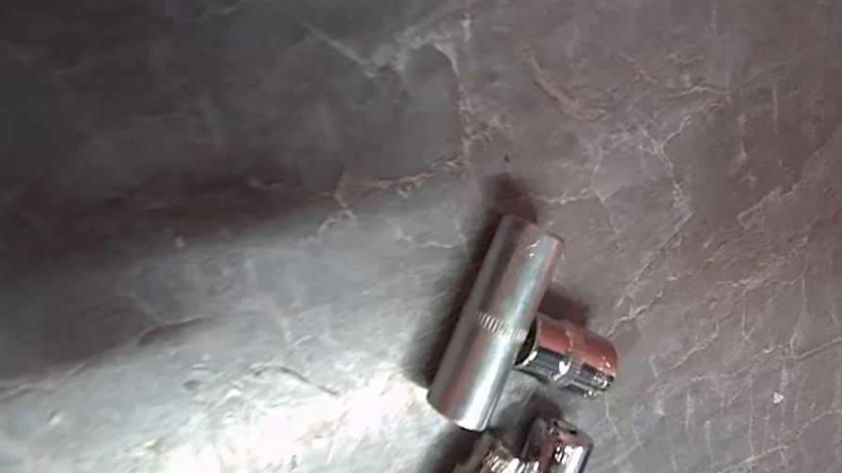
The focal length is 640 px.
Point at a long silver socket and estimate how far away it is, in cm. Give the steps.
Location: (520, 255)
Opposite edges: (452, 419), (536, 226)
Size in the image = √((536 - 452)² + (419 - 226)²) = 210 px
Actual size ≈ 4.7 cm
Depth = focal length × actual size / size in the image = 640 × 4.7 / 210 = 14.3 cm
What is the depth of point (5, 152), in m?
0.110
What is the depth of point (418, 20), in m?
0.140
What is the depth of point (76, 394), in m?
0.124
